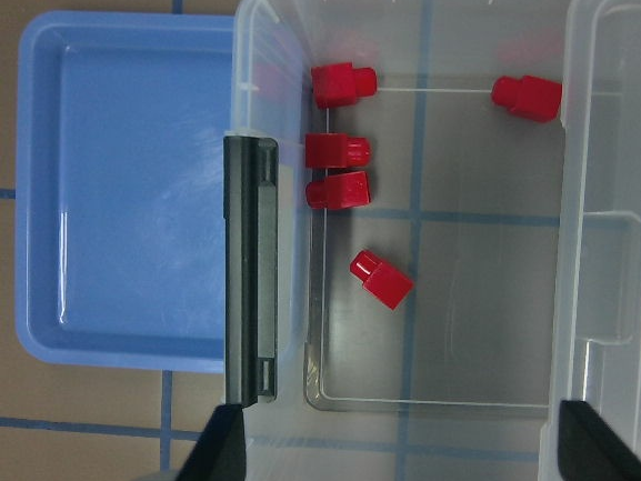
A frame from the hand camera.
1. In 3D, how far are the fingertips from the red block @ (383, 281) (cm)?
approx. 30.4 centimeters
